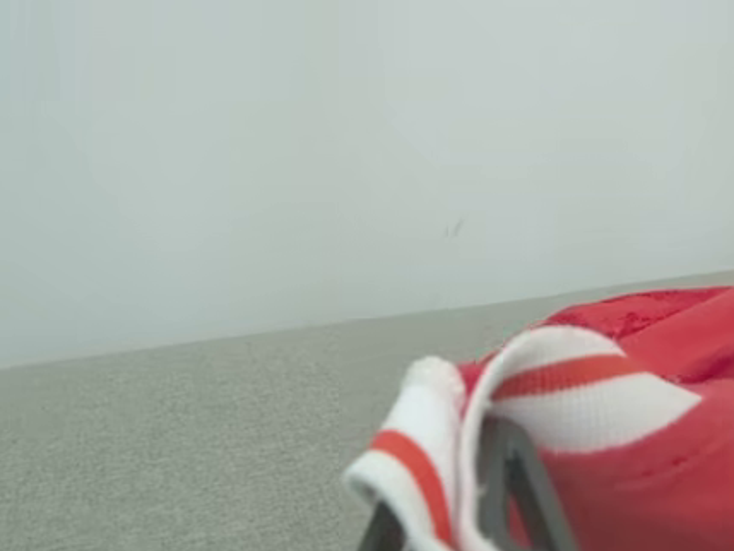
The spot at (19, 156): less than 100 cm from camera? yes
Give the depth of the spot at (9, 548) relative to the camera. 30.2 cm, roughly.
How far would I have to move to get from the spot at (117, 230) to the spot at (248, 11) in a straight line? It comes to 17.4 cm.
